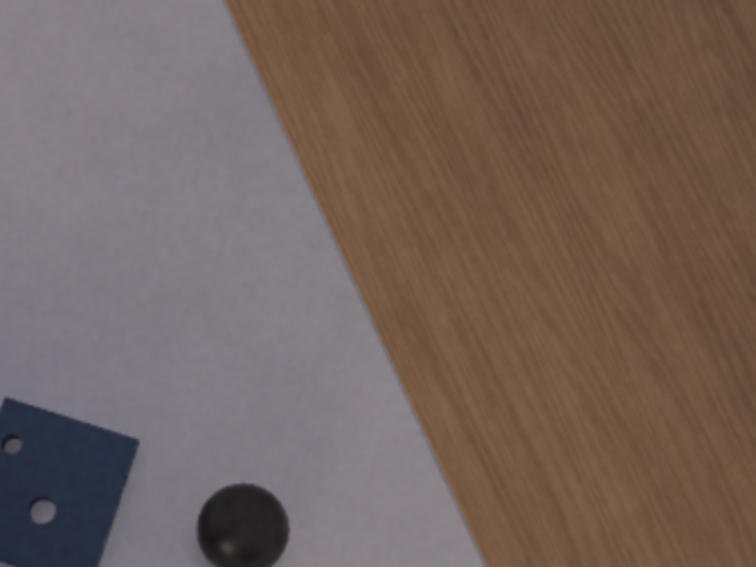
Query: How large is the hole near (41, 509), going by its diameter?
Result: approx. 12 mm
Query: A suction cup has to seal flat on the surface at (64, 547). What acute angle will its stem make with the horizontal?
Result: approx. 90°
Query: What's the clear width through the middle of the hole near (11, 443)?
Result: approx. 9 mm
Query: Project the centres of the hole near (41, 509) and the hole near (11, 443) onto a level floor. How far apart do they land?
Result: approx. 32 mm
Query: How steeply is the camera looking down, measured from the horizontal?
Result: approx. 76°
